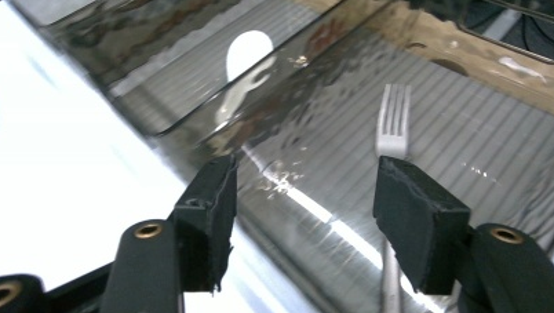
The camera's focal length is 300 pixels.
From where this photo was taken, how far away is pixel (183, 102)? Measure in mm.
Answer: Around 290 millimetres
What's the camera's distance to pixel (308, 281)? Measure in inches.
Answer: Around 7.6 inches
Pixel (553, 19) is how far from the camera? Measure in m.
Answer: Around 0.215 metres
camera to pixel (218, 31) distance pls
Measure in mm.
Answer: Around 345 millimetres
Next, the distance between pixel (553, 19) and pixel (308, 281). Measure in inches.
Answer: Around 10.0 inches
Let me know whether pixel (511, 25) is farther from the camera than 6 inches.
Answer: Yep
